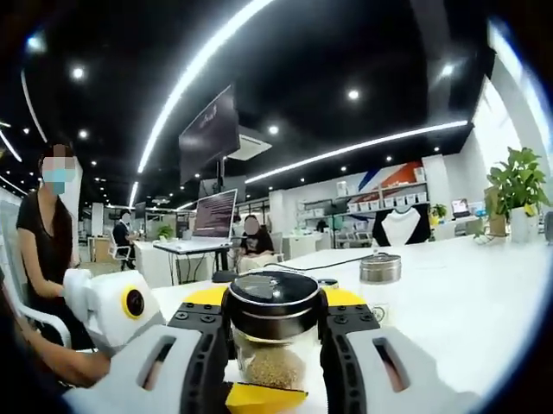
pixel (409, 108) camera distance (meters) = 2.383
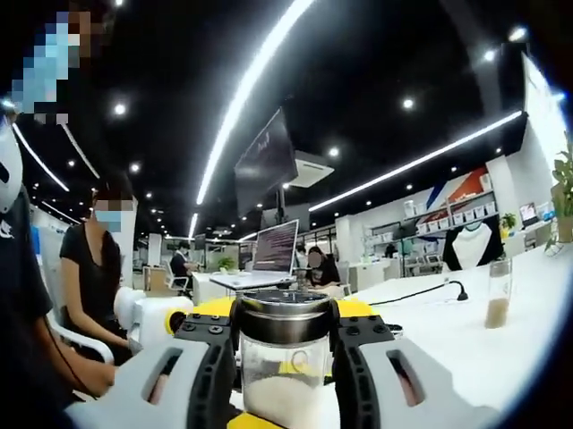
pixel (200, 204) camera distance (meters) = 5.168
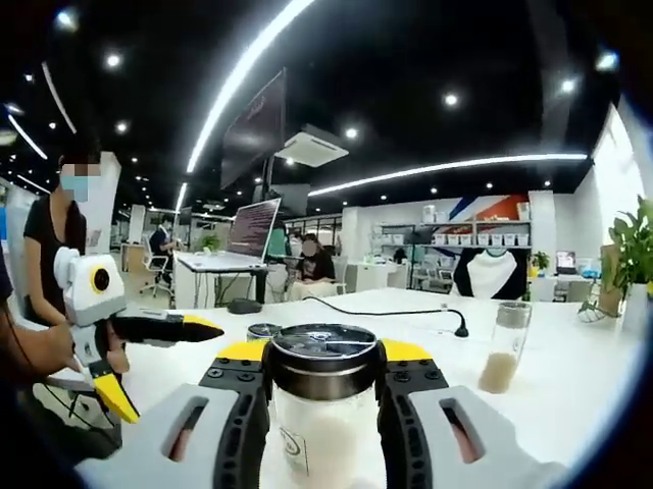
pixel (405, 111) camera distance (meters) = 2.386
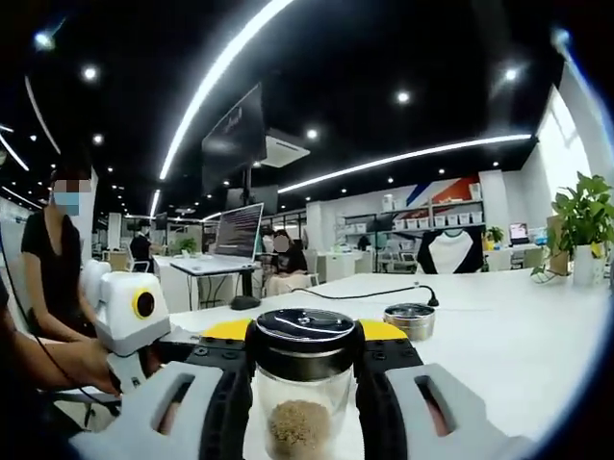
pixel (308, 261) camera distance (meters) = 2.573
